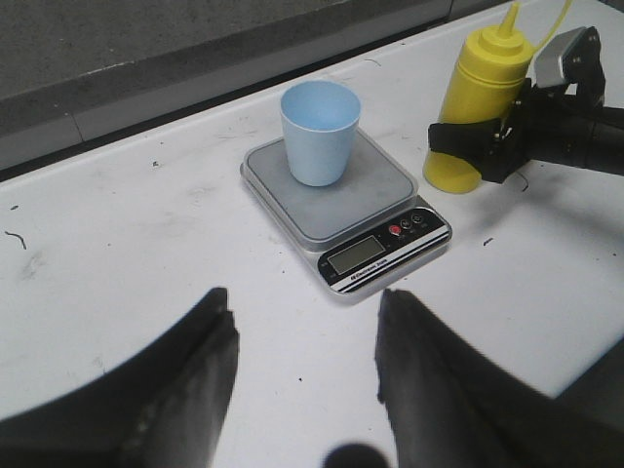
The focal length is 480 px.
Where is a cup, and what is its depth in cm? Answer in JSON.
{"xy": [319, 109], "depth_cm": 46.3}
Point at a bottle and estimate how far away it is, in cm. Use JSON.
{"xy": [497, 53], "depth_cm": 40.7}
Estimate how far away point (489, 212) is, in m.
0.516
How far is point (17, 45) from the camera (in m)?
0.522
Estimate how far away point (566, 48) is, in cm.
36.4
